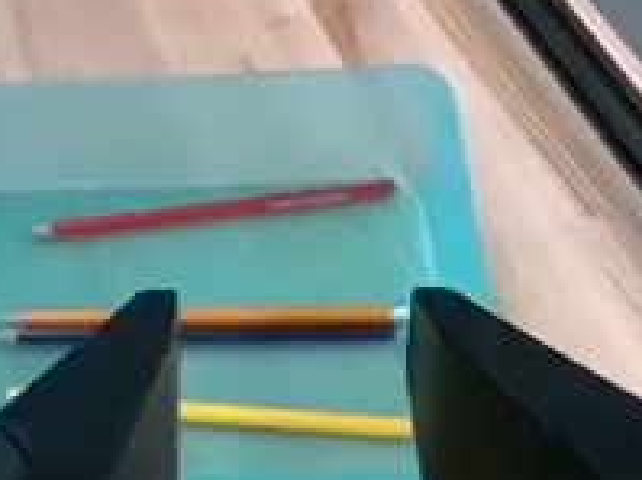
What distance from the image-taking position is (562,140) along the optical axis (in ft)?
1.705

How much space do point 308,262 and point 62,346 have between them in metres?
0.114

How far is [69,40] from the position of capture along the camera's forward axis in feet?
1.838

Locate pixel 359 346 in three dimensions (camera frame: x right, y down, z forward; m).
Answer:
(0.015, 0.044, 0.453)

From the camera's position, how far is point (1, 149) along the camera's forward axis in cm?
47.8

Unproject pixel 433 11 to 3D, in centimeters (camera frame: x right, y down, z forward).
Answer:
(6.0, -12.5, 57.4)

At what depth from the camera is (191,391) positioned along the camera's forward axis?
43.9cm

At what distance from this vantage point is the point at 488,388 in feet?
0.284

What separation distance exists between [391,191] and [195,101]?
0.338 feet

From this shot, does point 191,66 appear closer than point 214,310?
No

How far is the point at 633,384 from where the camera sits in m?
0.445

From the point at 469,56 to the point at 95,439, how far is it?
503mm

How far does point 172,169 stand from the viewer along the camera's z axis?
496 millimetres

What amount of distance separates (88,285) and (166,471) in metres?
0.388

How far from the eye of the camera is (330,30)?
1.855 feet

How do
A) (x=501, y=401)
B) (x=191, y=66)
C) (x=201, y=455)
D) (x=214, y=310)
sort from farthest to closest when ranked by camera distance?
(x=191, y=66)
(x=214, y=310)
(x=201, y=455)
(x=501, y=401)

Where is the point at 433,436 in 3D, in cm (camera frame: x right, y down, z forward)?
(1.0, 1.8, 10.0)

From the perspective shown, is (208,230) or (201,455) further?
(208,230)

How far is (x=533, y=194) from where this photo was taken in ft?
1.646

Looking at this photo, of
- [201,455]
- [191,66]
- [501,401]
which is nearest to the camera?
[501,401]

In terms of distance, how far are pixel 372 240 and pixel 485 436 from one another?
397mm

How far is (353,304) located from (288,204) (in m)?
0.062

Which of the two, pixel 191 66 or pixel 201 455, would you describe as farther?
pixel 191 66
